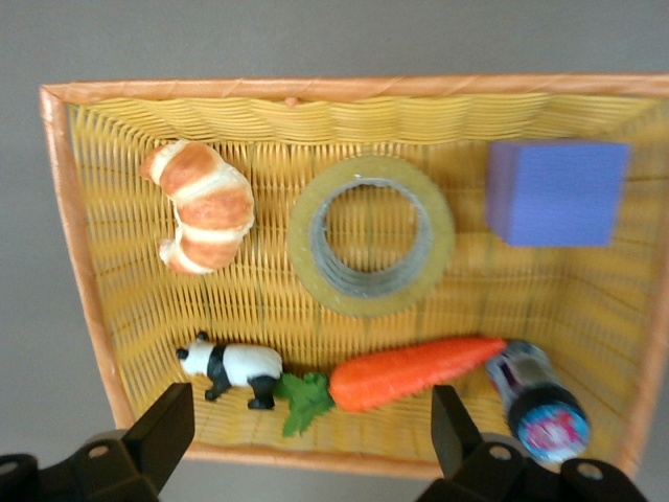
which closer to hand, the carrot at (370, 381) or the basket at (593, 303): The carrot.
wrist-cam vertical offset from the gripper's centerline to the tape at (349, 292): Up 1.0 inches.
forward gap from the jaw tips along the tool axis to the tape at (349, 292): 4.9 inches.
the tape at (349, 292) left/right from fingers: Right 0.7 inches.
